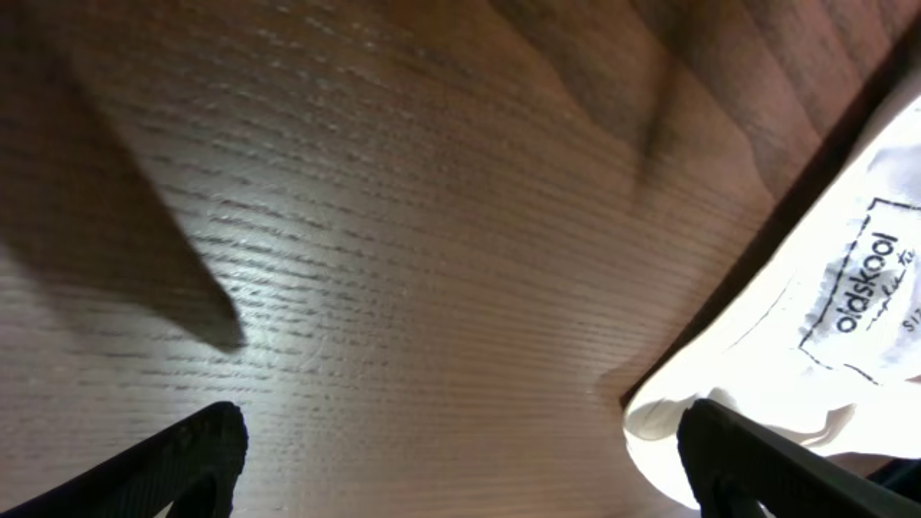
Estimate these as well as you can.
### Tool tip moves 8 centimetres along its heading. Still short of the white fabric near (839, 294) afterwards?
Nope

### Give the lateral move that would center the gripper on the white fabric.
Right 12.5 centimetres

